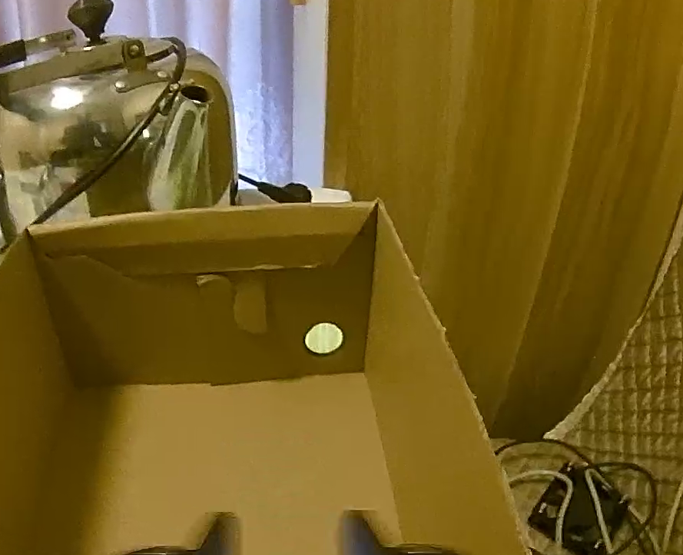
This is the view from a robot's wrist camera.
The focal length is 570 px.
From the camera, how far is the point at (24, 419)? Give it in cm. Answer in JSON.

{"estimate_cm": 27.6}

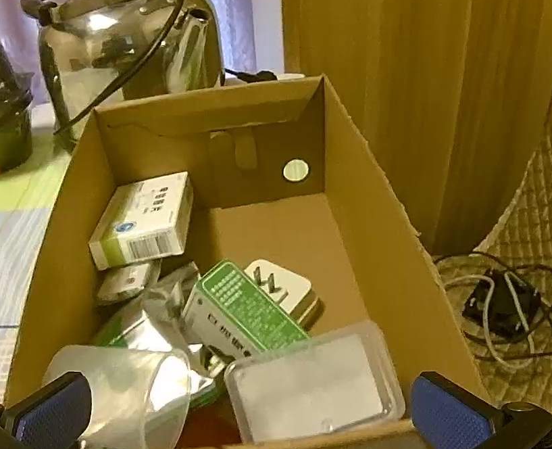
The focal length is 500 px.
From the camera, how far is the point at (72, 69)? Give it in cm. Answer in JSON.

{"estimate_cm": 51.9}

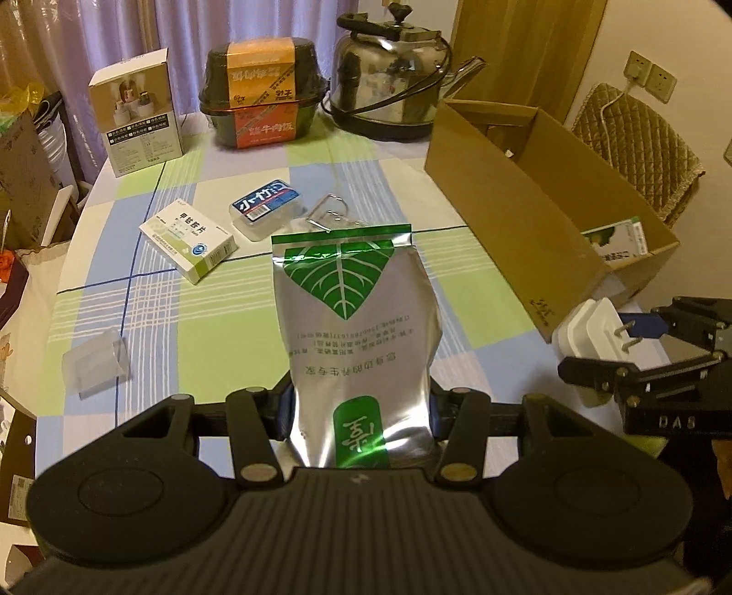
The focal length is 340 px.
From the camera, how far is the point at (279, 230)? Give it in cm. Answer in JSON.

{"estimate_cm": 41.3}

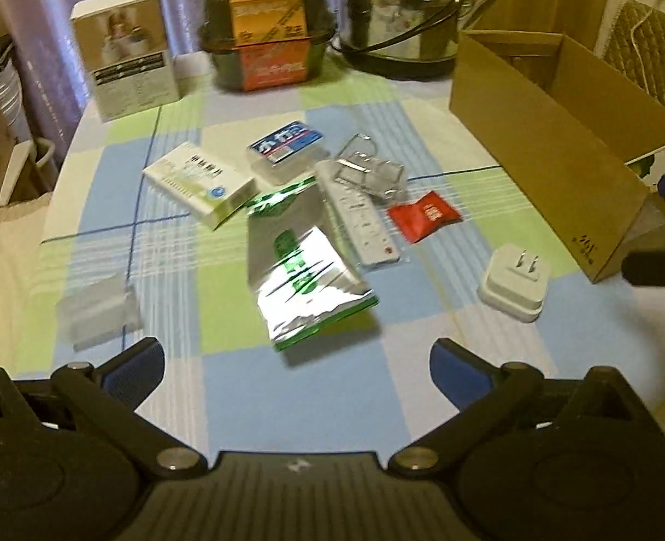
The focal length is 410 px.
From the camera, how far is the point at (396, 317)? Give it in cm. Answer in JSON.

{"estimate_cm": 34.8}

